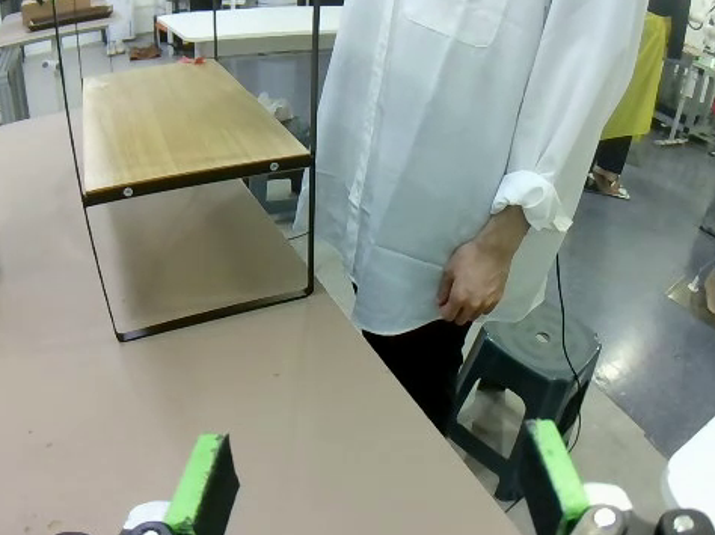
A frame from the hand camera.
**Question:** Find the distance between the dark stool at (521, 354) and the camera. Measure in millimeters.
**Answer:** approximately 1226 millimeters

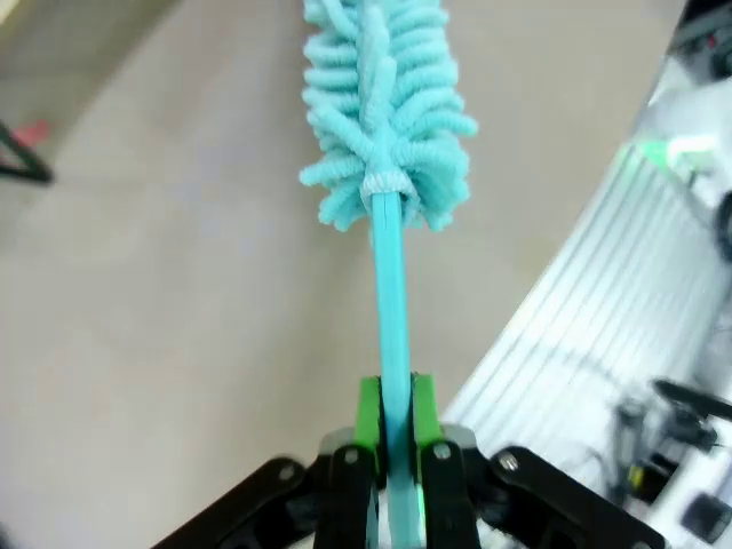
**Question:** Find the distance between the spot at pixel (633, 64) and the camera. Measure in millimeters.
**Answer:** approximately 362 millimeters

